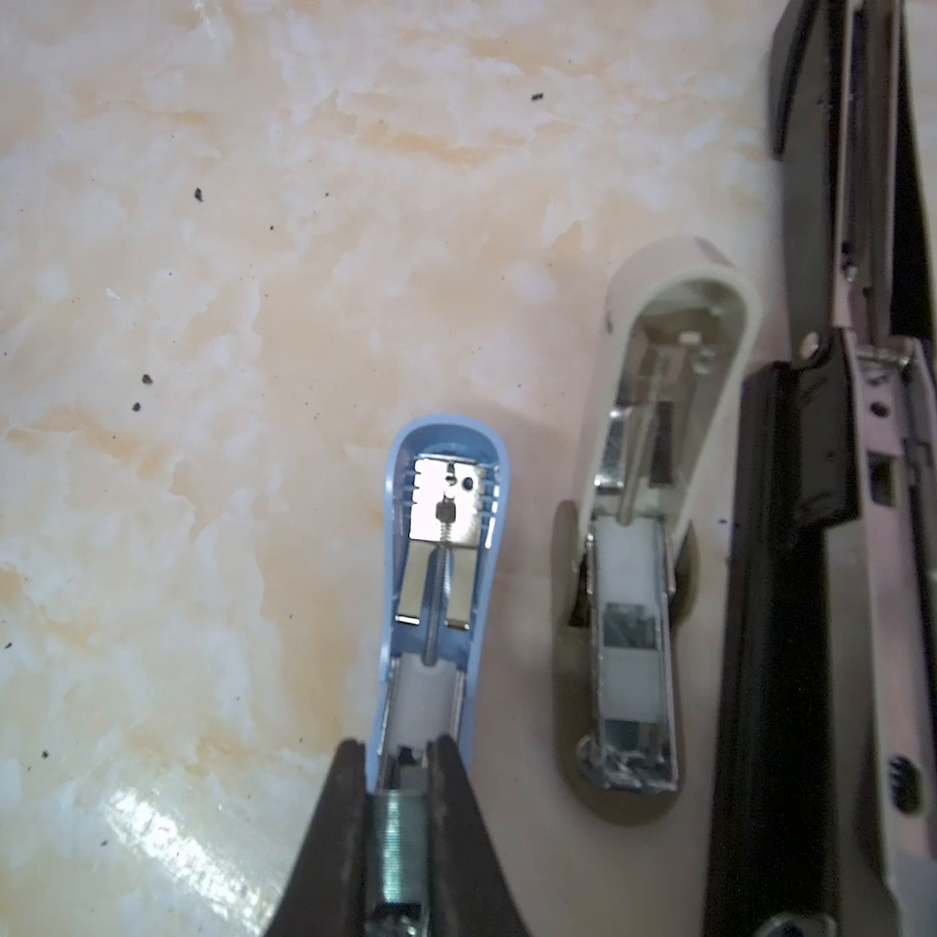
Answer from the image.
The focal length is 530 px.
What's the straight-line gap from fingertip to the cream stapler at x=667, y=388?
0.085 m.

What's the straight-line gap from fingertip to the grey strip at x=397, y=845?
0.021 m.

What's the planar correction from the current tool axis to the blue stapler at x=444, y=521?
Right: 0.013 m, then up: 0.026 m.

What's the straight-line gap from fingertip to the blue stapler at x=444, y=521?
0.047 m.

